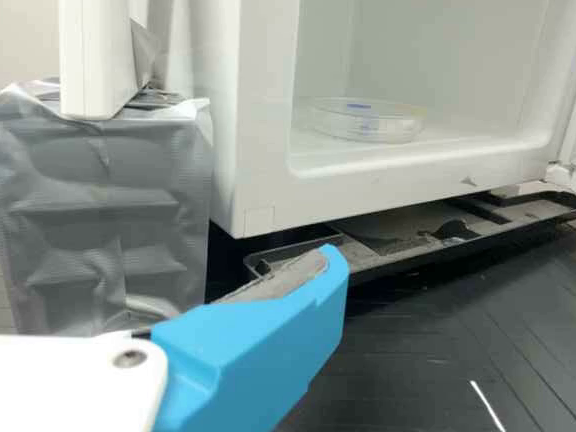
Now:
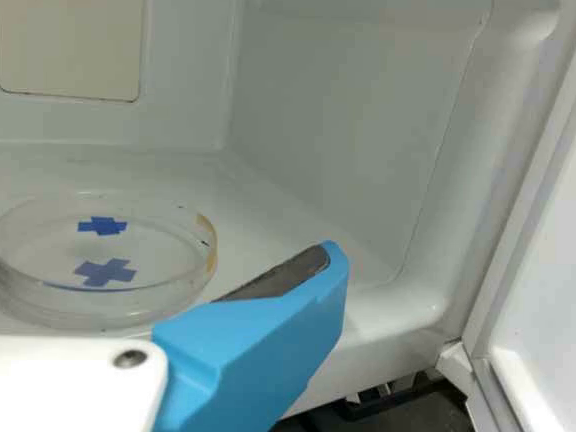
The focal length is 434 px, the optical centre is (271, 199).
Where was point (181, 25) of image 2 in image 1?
[320, 6]
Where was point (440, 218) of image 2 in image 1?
[543, 85]
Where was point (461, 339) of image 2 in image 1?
[558, 160]
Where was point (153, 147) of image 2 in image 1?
[300, 96]
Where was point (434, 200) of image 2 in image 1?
[537, 76]
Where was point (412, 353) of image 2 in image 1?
[533, 166]
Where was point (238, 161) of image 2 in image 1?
[363, 99]
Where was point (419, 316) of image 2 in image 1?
[536, 143]
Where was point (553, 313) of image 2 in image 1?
out of view
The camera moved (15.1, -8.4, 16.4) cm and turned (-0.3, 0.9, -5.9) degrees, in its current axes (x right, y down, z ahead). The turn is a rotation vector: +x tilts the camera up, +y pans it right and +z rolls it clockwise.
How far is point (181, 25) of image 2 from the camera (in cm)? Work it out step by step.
Same point in image 1: (320, 6)
Lens distortion: small
With the camera's turn undone = (320, 6) rotated by (0.3, -0.9, 5.9) degrees = (333, 9)
Parallax in x = 333 − 181 = 152 px
Pixels from centre = 333 − 271 = 62 px
Depth = (focal length × move right − pixels from centre × move ahead) / parallax = (434 × 15.1 − 62 × 16.4) / 152 = (6553.4 − 1016.8) / 152 = 5536.6 / 152 = 36.4 cm
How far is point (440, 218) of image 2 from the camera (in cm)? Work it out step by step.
Same point in image 1: (543, 85)
Lens distortion: small
With the camera's turn undone = (543, 85) rotated by (0.3, -0.9, 5.9) degrees = (544, 112)
Parallax in y = 112 − 218 = -106 px
Pixels from centre = 112 − 199 = -87 px
Depth = (focal length × move down − pixels from centre × move ahead) / parallax = (434 × (-8.4) − (-87) × 16.4) / (-106) = (-3645.6 − (-1426.8)) / (-106) = -2218.8 / (-106) = 20.9 cm
